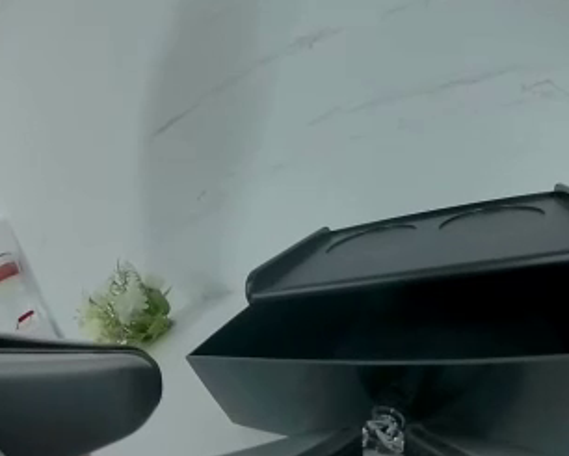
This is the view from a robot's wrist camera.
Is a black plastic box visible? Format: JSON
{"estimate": true}
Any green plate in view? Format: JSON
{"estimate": false}
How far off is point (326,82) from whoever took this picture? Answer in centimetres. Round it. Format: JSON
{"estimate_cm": 34}
